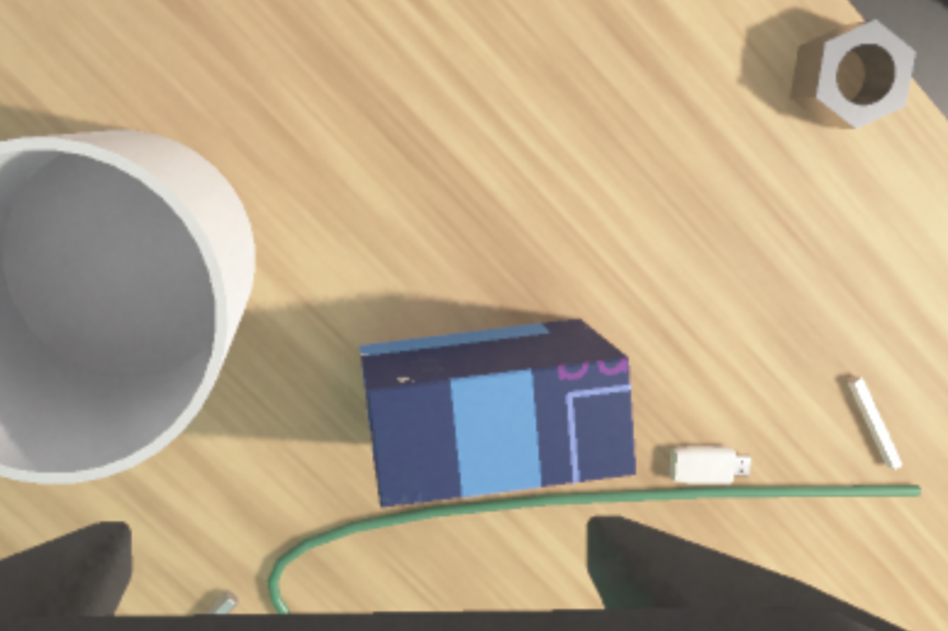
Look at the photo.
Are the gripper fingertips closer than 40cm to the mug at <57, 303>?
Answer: yes
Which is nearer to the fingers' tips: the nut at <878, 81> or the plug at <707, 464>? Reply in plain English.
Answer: When the nut at <878, 81> and the plug at <707, 464> are compared by distance to the fingertips, the closer is the plug.
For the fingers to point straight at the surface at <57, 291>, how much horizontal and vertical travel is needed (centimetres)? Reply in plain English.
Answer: In the plane normal to the approach direction, the tool must move to align with the surface at <57, 291> by 10.6cm left and 1.0cm up.
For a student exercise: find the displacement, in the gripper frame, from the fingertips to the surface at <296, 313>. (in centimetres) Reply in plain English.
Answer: My fingers reach the surface at <296, 313> once I move 2.2cm left, 0.0cm up and 18.2cm forward.
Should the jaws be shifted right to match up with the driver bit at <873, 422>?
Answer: yes
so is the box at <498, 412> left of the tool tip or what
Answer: no
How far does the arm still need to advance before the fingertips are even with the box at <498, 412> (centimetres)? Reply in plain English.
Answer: The axial distance from the jaws to the box at <498, 412> is 13.3cm.
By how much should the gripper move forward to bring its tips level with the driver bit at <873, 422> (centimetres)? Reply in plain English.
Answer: To be level with the driver bit at <873, 422>, the gripper must still advance 18.7cm.
